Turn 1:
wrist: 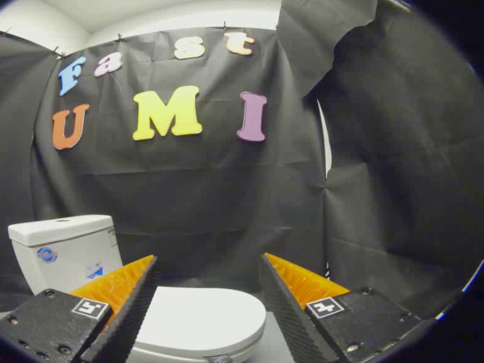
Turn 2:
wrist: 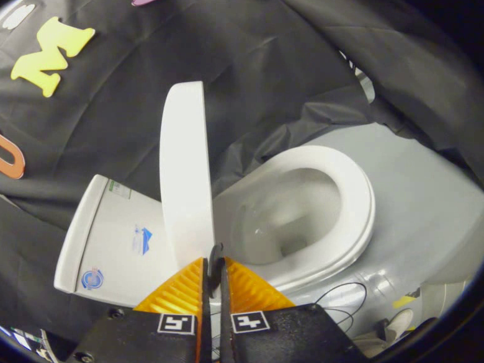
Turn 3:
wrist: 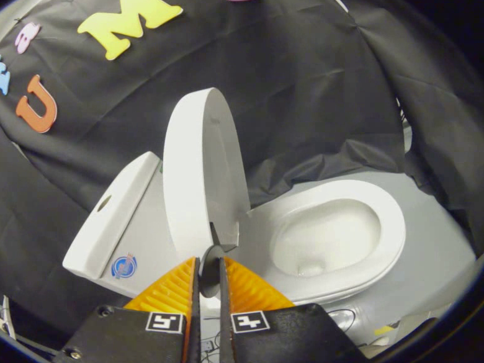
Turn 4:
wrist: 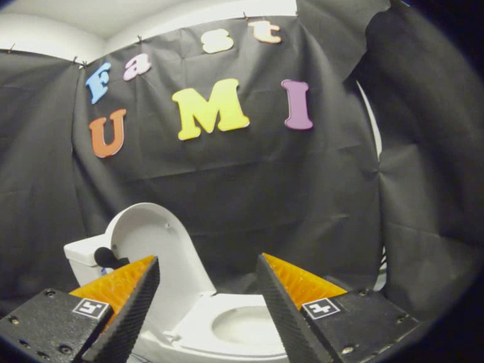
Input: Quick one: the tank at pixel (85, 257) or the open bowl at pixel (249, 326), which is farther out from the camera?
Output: Farther: the open bowl
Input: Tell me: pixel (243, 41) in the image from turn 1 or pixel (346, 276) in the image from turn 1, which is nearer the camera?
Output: Pixel (346, 276) in the image from turn 1 is in front.
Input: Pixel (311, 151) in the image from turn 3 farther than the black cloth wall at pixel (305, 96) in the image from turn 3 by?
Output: I'd say 8.5 inches.
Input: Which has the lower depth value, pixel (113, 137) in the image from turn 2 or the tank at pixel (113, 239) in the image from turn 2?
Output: The tank at pixel (113, 239) in the image from turn 2, by the look of it.
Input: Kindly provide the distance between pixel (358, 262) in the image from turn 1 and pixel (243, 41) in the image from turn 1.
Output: It's about 57.2 inches.
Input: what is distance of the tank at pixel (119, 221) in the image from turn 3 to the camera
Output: Depth: 11.2 inches.
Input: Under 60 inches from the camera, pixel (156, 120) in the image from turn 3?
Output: yep
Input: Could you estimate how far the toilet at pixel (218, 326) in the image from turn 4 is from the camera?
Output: Maybe 17.1 inches.
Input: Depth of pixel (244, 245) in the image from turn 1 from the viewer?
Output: 45.5 inches or so.
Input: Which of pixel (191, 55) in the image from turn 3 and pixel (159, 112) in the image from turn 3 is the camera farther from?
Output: It's pixel (159, 112) in the image from turn 3.
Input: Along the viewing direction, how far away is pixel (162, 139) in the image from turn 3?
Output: It's roughly 36.1 inches from the lens.
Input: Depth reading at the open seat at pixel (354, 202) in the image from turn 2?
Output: Close to 12.9 inches.
